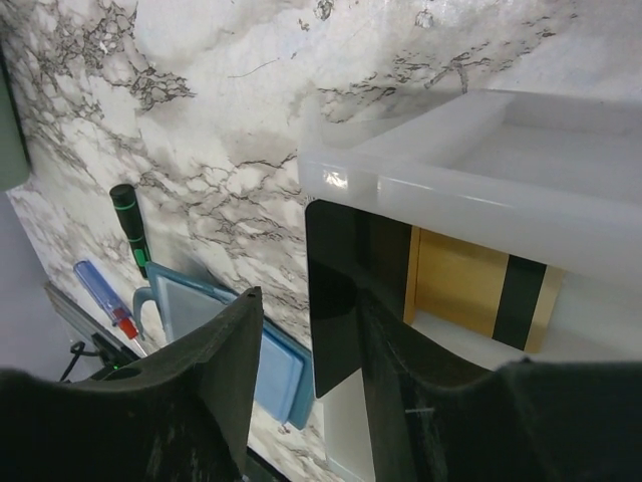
1. Camera-to-spot at <326, 261> range?
About 129 mm.
2. Camera-to-spot at <442, 200> range?
About 76 mm.
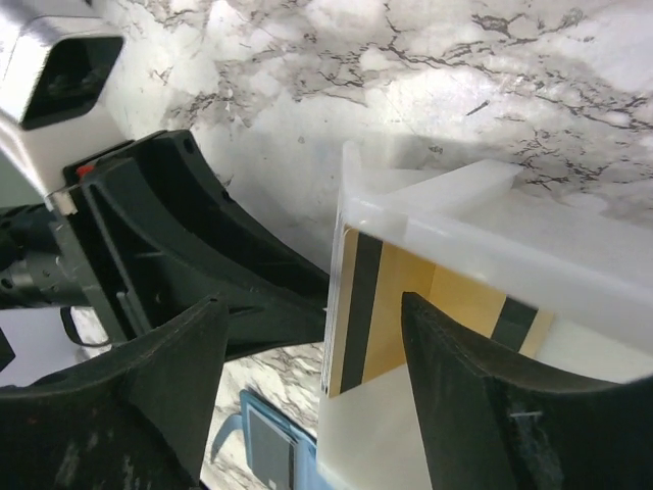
3. Camera-to-spot at <478, 153> range?
About 158 mm.
4. Camera-to-spot at <514, 79> range?
About 142 mm.
